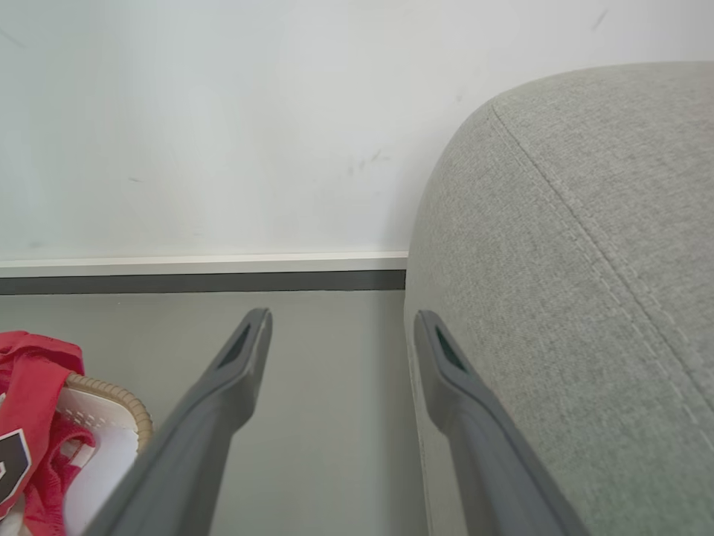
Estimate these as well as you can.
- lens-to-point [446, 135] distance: 42.5 centimeters
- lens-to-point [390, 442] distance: 39.6 centimeters
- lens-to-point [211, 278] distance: 56.0 centimeters
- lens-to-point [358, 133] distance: 42.2 centimeters
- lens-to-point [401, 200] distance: 48.1 centimeters
